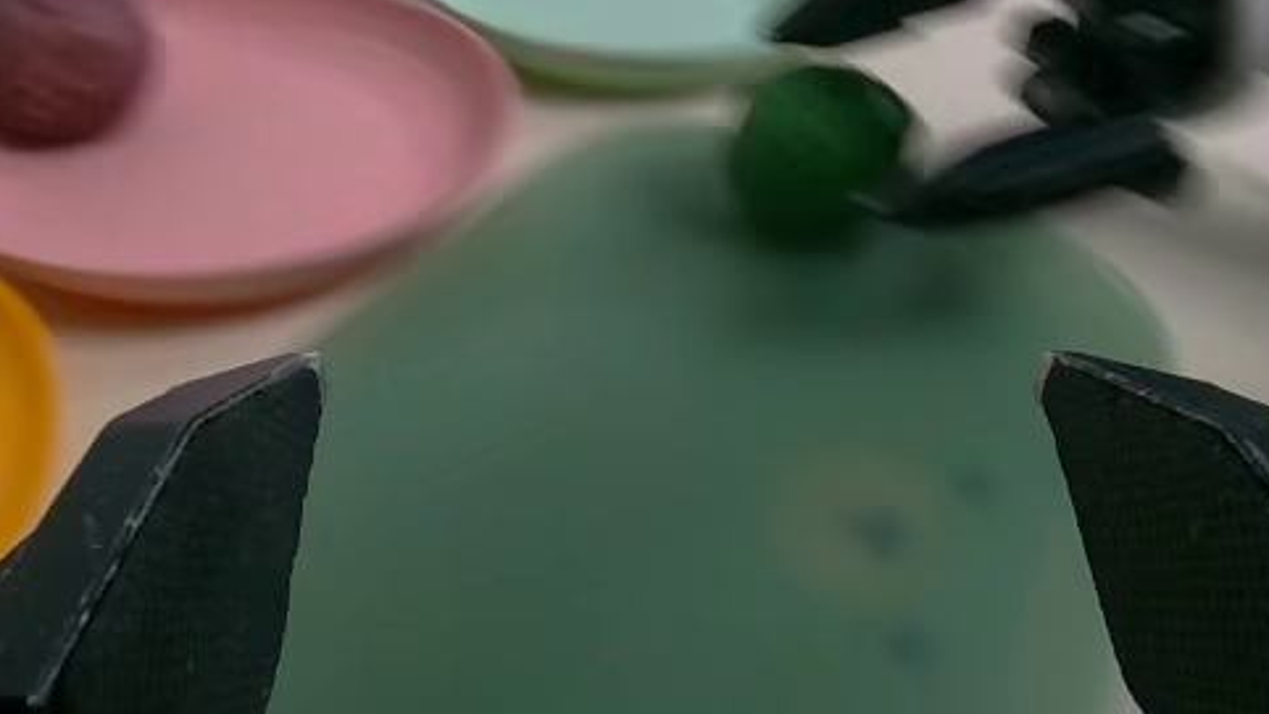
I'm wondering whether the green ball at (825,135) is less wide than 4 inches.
yes
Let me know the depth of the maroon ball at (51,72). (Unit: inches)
The depth is 13.2 inches.
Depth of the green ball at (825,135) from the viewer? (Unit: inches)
Depth: 11.8 inches.
